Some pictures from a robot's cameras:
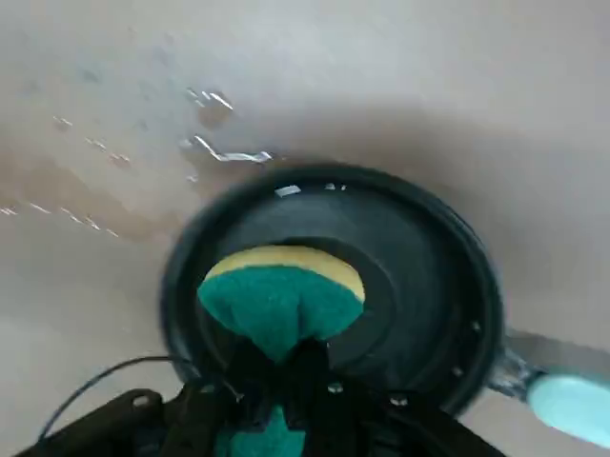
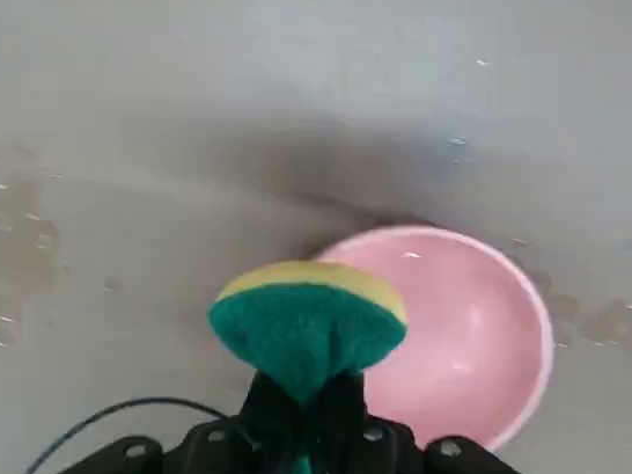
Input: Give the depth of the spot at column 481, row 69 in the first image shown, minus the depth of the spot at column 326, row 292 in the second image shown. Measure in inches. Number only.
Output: 0.9
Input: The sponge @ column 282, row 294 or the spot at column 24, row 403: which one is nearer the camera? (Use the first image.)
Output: sponge @ column 282, row 294
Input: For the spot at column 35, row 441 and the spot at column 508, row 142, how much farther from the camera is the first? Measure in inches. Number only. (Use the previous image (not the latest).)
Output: 4.1
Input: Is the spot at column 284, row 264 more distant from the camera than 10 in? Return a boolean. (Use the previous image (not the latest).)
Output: False
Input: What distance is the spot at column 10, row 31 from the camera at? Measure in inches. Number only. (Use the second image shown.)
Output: 9.2
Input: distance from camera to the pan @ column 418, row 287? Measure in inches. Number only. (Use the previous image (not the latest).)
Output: 7.5
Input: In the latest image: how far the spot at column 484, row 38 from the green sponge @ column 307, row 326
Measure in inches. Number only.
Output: 6.9
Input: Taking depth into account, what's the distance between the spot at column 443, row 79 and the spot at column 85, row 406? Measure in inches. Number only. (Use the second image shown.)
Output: 11.7
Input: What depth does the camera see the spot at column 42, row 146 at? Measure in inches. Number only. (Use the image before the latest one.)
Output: 7.5
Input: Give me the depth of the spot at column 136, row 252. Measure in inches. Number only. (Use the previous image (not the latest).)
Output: 8.1
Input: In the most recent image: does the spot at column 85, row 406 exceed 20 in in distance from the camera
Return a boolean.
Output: False
